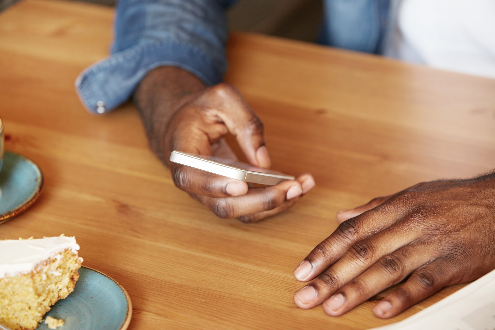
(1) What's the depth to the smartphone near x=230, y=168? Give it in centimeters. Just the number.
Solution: 58.8
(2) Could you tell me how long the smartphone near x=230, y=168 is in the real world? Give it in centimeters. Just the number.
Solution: 11.1
